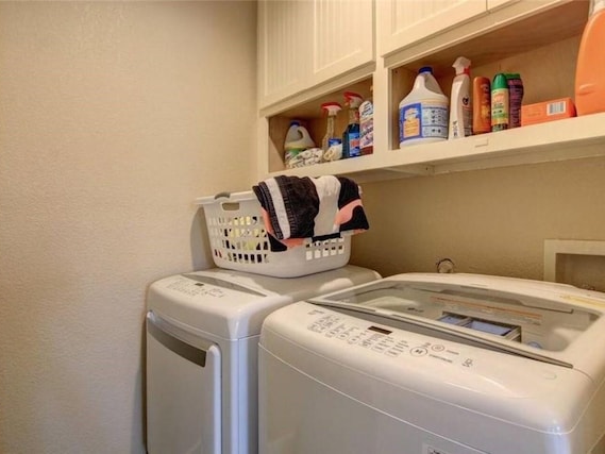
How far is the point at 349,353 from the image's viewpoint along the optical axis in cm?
66

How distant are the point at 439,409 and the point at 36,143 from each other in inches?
58.0

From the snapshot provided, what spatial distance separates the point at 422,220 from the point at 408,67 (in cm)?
57

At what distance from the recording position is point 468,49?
1.16 meters

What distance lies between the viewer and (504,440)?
47cm

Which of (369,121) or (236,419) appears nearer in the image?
(236,419)

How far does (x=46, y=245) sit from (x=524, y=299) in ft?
4.95

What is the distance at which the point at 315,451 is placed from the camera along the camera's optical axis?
0.71m

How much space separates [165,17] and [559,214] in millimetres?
1655

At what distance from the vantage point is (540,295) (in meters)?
0.89

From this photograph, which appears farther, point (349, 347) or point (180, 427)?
point (180, 427)

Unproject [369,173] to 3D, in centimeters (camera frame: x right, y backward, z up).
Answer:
(27, -151, 22)

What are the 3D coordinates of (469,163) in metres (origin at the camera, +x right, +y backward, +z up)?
(0.58, -1.28, 0.22)

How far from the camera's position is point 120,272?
58.3 inches

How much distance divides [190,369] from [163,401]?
0.29 m

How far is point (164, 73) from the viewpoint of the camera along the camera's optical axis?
1580mm

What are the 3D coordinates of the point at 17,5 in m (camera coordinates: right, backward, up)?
(-0.96, -1.29, 0.74)

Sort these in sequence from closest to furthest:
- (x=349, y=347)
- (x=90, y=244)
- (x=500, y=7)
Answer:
(x=349, y=347) → (x=500, y=7) → (x=90, y=244)

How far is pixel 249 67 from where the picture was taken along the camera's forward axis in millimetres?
1829

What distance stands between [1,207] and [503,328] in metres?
1.53

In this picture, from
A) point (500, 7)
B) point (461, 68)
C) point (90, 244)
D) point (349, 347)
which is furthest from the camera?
point (90, 244)

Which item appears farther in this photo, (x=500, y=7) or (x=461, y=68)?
(x=461, y=68)

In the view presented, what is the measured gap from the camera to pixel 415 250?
1.49m
